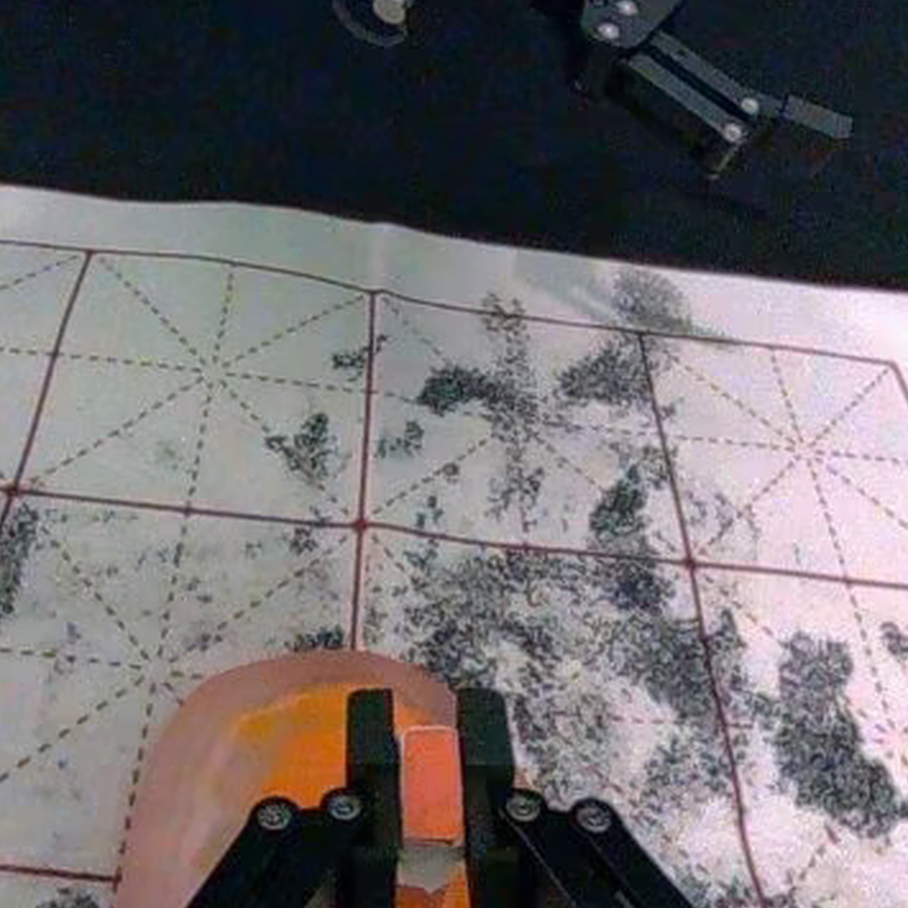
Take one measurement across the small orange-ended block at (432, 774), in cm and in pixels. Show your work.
Actual span ≈ 1.7 cm
Edge pixels: (432, 727), (432, 842)
Span in the image = 842 - 727 = 115 px
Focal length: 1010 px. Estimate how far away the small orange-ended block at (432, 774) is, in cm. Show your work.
Distance from the camera = focal length × actual span / span in the image = 1010 × 1.7 / 115 = 14.9 cm
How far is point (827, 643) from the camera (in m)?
0.286
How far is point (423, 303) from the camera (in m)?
0.358
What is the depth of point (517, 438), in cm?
32.2
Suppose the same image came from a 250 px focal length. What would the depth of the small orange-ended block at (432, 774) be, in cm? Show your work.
Distance from the camera = focal length × actual span / span in the image = 250 × 1.7 / 115 = 3.7 cm
